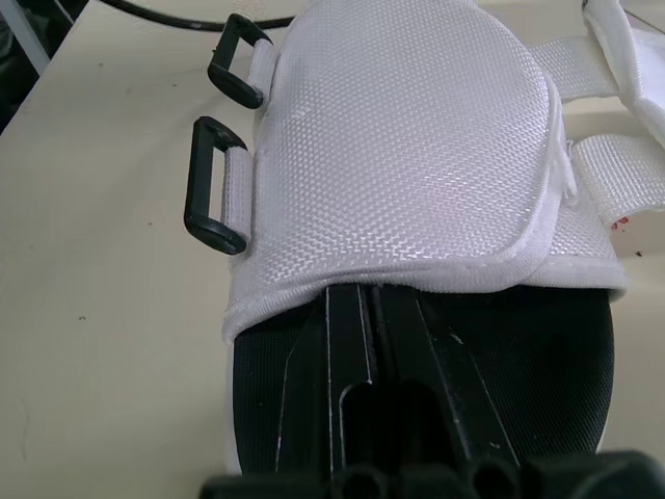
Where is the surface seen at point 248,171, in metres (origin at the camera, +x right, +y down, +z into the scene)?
(-0.025, -0.023, 0.117)

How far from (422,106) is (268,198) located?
4.7 cm

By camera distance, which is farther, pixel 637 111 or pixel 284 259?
pixel 637 111

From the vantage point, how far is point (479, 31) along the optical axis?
118 millimetres

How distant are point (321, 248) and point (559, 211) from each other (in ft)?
0.210

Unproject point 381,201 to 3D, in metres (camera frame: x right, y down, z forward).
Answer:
(0.010, -0.011, 0.091)

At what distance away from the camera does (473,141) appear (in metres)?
0.102

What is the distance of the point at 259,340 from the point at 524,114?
92 millimetres

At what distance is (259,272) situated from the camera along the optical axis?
9.6cm

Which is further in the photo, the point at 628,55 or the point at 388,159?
the point at 628,55

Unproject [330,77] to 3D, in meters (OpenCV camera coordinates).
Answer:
(-0.001, -0.048, 0.112)

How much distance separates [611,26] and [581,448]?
14.4 cm

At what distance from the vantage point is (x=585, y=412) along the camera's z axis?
0.100 m

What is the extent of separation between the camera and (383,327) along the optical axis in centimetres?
7.1

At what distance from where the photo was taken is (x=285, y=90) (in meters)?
0.119

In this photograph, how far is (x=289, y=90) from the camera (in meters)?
0.117

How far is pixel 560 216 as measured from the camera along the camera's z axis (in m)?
0.104

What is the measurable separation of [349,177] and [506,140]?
0.139ft

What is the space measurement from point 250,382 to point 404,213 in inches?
2.28

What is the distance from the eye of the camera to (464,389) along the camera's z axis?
62mm

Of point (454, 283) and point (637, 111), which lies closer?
point (454, 283)
